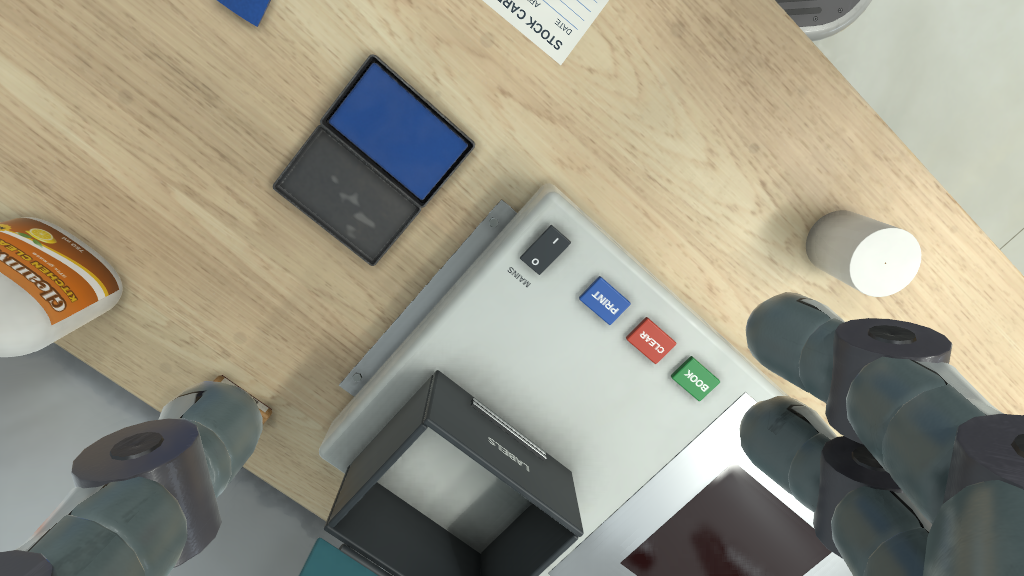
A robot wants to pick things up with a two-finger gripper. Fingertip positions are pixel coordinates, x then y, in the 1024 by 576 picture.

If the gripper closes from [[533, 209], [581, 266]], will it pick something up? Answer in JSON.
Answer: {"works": true}

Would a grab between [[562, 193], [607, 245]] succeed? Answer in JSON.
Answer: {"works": false, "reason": "misses"}

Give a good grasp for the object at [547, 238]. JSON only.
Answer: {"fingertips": [[518, 215], [584, 270]]}

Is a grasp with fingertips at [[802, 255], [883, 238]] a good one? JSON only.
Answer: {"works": false, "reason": "finger_hits_object"}

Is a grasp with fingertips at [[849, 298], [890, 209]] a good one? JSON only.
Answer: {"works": true}

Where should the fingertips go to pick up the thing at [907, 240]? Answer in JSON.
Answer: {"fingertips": [[838, 293], [889, 210]]}

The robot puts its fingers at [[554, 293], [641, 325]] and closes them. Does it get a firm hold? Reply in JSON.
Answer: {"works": false, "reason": "blocked"}

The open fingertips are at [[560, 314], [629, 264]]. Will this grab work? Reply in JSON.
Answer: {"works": true}

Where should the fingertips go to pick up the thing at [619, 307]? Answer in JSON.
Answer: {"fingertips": [[581, 317], [620, 276]]}

